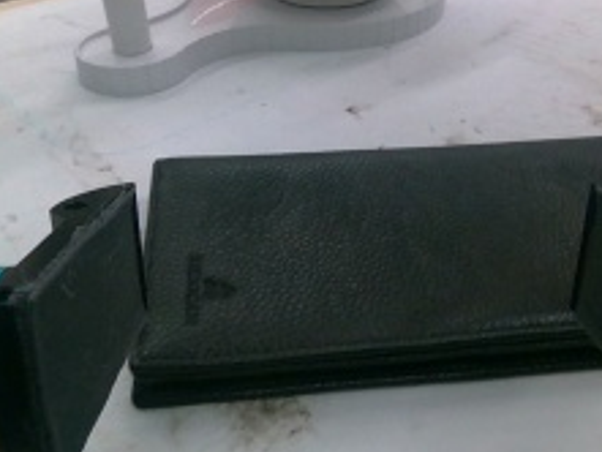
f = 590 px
Input: Depth estimate for pixel <197, 404>, please. Give it in m. Just the number.
Output: 0.158
Input: Taking 0.16 m as the threshold, is pixel <303, 83> beyond it from the camera?
Output: yep
Input: From the camera's point of view, which is nearer: pixel <113, 121> or pixel <181, 450>?
Output: pixel <181, 450>
Input: Find the distance between pixel <360, 9> and pixel <303, 83>. Give it in m. Just the number.
Output: 0.074
Input: How far is pixel <554, 363> from me, looking through this camera? Give it in m. Just the number.
Output: 0.165
